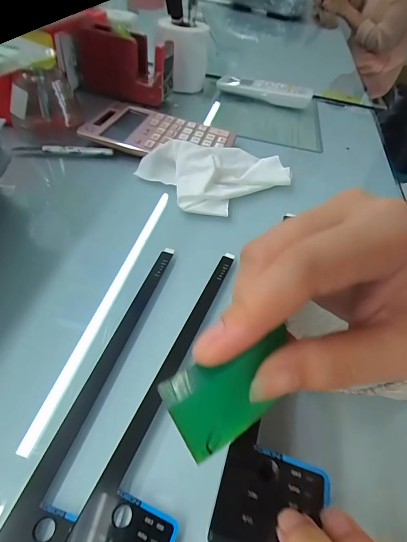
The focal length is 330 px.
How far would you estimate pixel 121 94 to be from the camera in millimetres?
497

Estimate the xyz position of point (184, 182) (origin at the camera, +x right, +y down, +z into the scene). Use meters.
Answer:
(-0.020, -0.095, 0.349)

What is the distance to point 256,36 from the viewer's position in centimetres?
138.1

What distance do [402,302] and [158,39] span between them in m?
0.62

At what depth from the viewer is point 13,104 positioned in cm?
36.9

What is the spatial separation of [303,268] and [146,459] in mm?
139

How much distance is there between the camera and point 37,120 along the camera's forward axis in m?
0.39

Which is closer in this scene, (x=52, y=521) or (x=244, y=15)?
(x=52, y=521)

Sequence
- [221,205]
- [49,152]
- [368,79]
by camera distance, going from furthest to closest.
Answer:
[368,79] → [49,152] → [221,205]

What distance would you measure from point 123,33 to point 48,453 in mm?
523

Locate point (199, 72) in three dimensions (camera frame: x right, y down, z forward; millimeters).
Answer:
(-8, -365, 598)

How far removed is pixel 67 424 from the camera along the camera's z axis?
0.604 feet

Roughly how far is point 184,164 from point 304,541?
326 mm

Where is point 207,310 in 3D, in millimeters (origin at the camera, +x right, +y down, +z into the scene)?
(3, 30, 249)

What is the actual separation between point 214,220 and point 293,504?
23.9cm

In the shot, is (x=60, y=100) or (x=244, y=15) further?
(x=244, y=15)

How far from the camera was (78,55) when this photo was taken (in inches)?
18.54

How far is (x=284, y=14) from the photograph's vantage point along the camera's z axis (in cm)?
131.0

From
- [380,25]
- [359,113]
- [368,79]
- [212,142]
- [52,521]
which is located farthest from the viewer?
[368,79]

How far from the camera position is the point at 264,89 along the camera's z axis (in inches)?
21.27

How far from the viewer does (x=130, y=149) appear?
1.242ft

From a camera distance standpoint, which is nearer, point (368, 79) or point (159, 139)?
point (159, 139)

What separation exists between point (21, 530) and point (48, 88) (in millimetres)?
407
